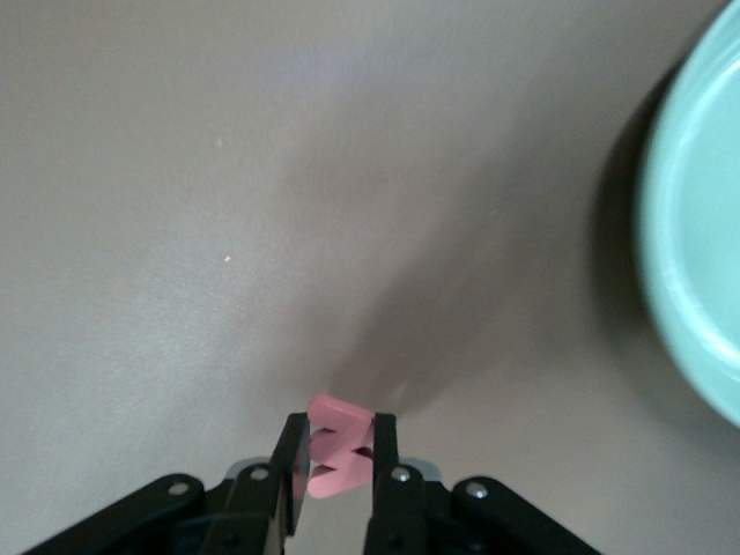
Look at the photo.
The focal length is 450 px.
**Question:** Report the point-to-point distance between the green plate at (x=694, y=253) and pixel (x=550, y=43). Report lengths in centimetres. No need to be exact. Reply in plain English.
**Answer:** Roughly 10 centimeters.

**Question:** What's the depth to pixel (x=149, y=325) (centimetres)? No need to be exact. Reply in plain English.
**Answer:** 17 centimeters.

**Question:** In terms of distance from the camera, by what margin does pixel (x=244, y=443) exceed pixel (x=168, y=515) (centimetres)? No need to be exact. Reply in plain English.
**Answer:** Around 8 centimeters, I think.

